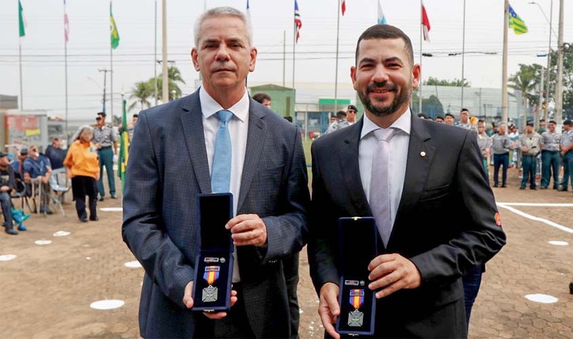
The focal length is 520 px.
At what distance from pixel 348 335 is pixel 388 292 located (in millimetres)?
240

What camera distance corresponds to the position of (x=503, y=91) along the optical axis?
69.9ft

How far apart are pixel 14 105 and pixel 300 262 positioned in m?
23.5

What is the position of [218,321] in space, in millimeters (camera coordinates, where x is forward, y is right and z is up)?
(2031, -268, -596)

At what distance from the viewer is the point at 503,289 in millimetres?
5531

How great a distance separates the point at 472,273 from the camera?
3.54 meters

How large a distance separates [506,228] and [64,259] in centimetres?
706

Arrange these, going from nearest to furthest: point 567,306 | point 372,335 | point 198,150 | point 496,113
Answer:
point 372,335
point 198,150
point 567,306
point 496,113

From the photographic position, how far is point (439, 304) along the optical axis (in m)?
1.89

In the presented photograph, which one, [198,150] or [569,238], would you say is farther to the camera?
[569,238]

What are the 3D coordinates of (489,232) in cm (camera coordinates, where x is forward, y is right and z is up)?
(187, 73, -23)

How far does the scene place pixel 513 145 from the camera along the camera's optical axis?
16.3m

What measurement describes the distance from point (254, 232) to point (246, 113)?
1.98ft

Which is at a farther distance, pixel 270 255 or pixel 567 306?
pixel 567 306

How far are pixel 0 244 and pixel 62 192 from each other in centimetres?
336

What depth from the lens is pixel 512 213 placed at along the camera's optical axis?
10.5 metres

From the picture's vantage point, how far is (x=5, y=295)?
5.48m

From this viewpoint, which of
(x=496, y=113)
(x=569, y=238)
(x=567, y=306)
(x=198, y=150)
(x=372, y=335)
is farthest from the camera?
(x=496, y=113)

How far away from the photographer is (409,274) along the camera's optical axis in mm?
1706

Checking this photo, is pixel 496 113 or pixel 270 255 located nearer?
pixel 270 255

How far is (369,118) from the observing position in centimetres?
205

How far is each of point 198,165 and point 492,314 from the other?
3.77 meters

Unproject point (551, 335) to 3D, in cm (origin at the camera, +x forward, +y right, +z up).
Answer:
(427, 218, -137)
